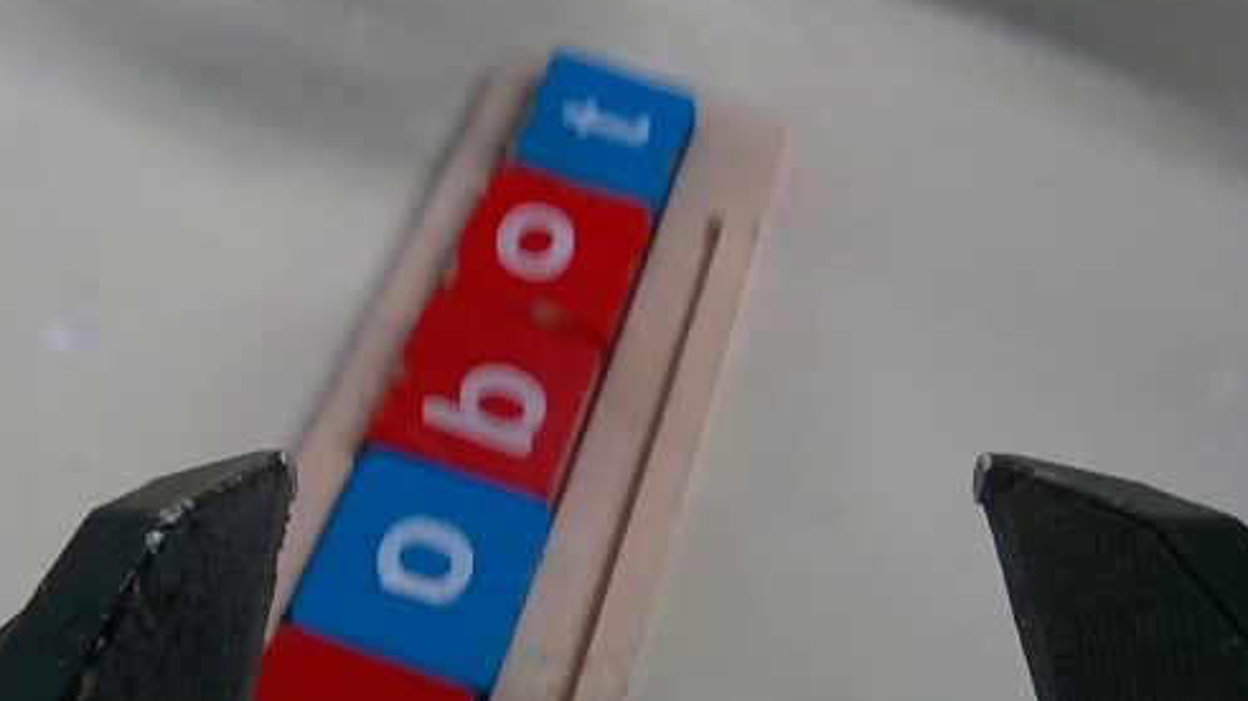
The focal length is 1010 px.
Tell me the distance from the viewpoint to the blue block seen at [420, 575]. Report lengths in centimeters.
The depth is 14.9 centimeters.
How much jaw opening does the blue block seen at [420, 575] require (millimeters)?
Looks like 31 millimeters.
